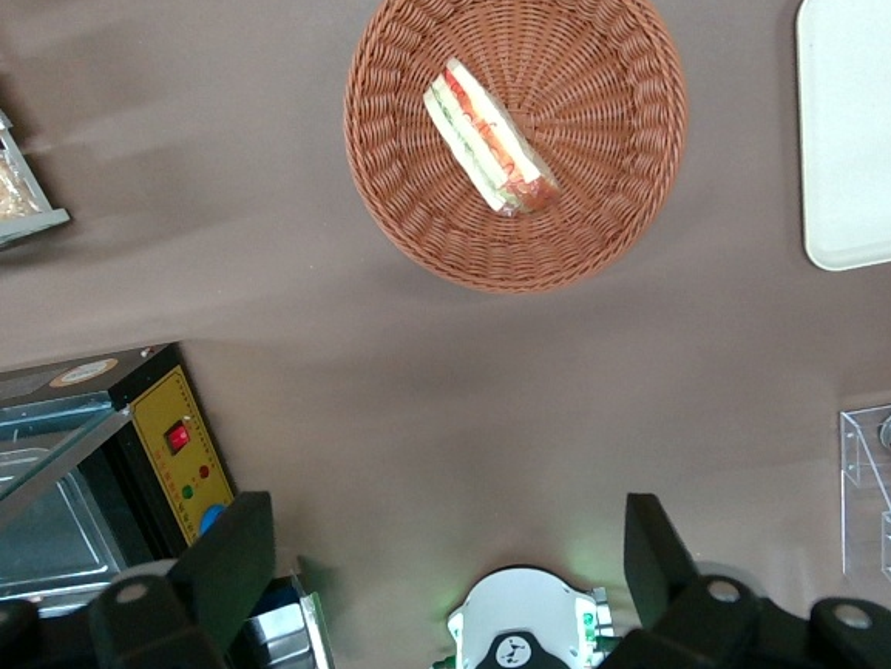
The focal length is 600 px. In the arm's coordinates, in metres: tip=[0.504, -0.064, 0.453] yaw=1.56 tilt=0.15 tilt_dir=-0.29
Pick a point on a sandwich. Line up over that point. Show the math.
Sandwich: at (491, 139)
Spot straight below the gripper: (501, 226)
Offset right in the picture ≈ -0.005 m
Offset up in the picture ≈ 0.085 m
Picture right, in the arm's axes = (cos(yaw), sin(yaw)) = (cos(1.56), sin(1.56)) = (0.011, 1.000)
Picture up, in the arm's axes = (-sin(yaw), cos(yaw)) = (-1.000, 0.011)
Move = offset right × picture right + offset up × picture up = -0.005 × (0.011, 1.000) + 0.085 × (-1.000, 0.011) = (-0.085, -0.004) m
New position = tip + move = (0.504, -0.064) + (-0.085, -0.004) = (0.419, -0.068) m
Distance to move = √((-0.085)² + (-0.004)²) = 0.085 m
Lined up to begin with (within 0.02 m)? 0.085 ≥ 0.02, so no
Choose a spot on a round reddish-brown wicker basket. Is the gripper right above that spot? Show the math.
Round reddish-brown wicker basket: at (618, 226)
Spot straight below the gripper: (501, 226)
Offset right in the picture ≈ 0.108 m
Offset up in the picture ≈ 0.006 m
Picture right, in the arm's axes = (cos(yaw), sin(yaw)) = (cos(1.56), sin(1.56)) = (0.011, 1.000)
Picture up, in the arm's axes = (-sin(yaw), cos(yaw)) = (-1.000, 0.011)
Move = offset right × picture right + offset up × picture up = 0.108 × (0.011, 1.000) + 0.006 × (-1.000, 0.011) = (-0.005, 0.108) m
New position = tip + move = (0.504, -0.064) + (-0.005, 0.108) = (0.499, 0.044) m
Distance to move = √((-0.005)² + 0.108²) = 0.108 m
Lined up (within 0.02 m)? 0.108 ≥ 0.02, so no
